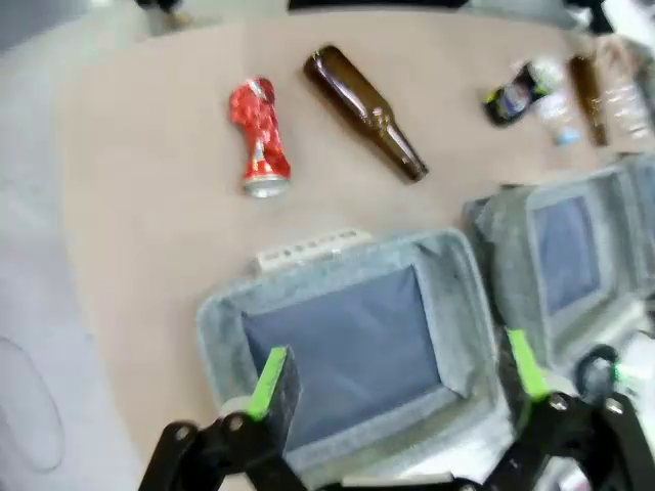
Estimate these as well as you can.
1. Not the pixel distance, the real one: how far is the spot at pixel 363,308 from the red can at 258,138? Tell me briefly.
8.6 inches
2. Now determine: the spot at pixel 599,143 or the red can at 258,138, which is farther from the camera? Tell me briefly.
The spot at pixel 599,143.
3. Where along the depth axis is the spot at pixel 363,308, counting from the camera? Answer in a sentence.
I'd say 16.3 inches.
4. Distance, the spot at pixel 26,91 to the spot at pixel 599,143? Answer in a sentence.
That's roughly 78.8 inches.
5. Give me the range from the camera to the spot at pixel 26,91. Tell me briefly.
Roughly 44.6 inches from the viewpoint.
